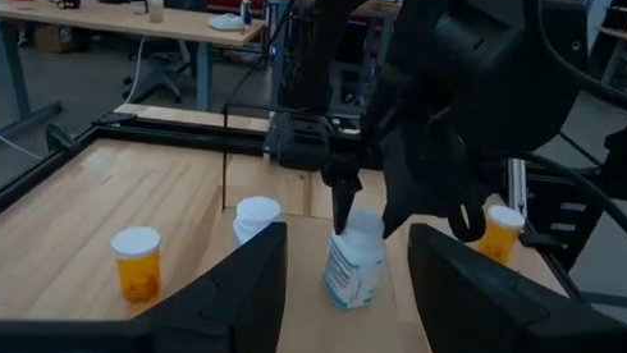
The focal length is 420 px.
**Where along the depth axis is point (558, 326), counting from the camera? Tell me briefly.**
Around 0.058 metres.

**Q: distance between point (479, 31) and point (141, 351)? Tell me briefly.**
Looks like 0.218 metres.

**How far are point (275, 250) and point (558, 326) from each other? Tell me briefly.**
Estimated: 0.052 metres.

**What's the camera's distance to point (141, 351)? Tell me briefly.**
I'd say 0.034 metres.

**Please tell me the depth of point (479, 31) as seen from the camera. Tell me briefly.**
Estimated at 0.208 metres.

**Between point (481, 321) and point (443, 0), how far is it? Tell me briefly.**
Roughly 0.200 metres.

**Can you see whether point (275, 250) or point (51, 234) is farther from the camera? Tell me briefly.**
It would be point (51, 234).

